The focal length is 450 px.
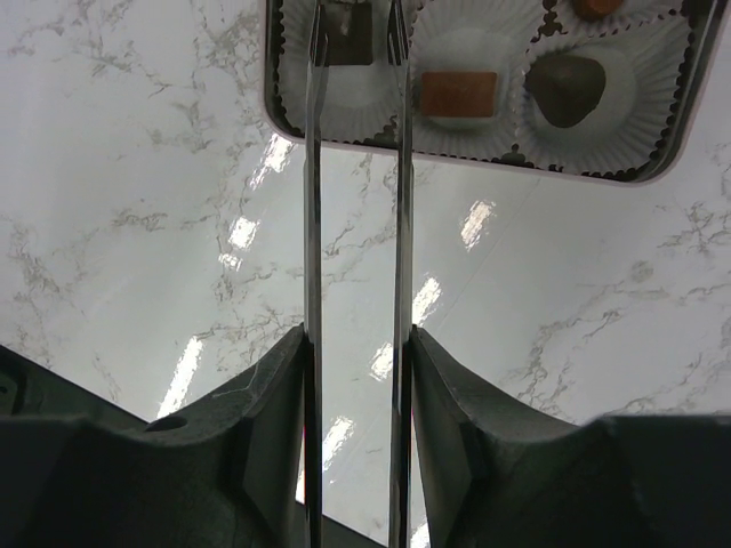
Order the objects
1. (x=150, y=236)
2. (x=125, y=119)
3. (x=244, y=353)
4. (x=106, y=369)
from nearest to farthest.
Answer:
(x=125, y=119) < (x=150, y=236) < (x=244, y=353) < (x=106, y=369)

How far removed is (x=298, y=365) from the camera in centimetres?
12.0

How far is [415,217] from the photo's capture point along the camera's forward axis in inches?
10.33

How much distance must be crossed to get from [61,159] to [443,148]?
23.8cm

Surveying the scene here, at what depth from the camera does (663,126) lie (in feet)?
0.64

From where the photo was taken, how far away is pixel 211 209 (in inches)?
10.91

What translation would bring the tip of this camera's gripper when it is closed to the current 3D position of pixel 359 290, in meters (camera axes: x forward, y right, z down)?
(0.134, -0.001, -0.011)

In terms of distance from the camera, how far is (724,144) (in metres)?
0.23

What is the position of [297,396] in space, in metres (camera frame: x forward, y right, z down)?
(0.117, -0.017, 0.032)

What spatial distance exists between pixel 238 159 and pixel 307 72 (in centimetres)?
7.1

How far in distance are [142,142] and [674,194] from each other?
1.004ft

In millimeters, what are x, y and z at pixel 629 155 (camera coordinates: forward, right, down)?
(203, 122, -55)

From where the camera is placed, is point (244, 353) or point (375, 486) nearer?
point (244, 353)

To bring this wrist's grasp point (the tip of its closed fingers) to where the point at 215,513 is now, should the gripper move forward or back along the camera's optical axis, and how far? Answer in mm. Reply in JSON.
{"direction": "back", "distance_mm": 90}

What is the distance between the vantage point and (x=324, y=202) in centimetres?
26.6

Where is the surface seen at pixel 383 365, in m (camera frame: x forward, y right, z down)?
(0.299, 0.013, 0.061)

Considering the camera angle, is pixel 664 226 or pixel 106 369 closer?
pixel 664 226

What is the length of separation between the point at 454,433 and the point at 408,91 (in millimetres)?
183

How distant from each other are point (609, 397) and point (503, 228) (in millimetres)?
134

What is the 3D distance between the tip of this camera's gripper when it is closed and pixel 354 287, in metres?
0.13

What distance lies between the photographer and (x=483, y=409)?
80 mm

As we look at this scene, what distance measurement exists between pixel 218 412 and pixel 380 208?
0.20 m

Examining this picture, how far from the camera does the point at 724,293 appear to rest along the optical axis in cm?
25.4

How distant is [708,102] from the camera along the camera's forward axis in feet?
0.73

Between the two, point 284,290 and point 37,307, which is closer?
point 284,290

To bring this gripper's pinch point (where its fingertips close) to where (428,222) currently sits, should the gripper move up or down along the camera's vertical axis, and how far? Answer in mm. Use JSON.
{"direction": "up", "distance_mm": 52}

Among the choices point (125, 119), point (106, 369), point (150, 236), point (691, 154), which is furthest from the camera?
point (106, 369)
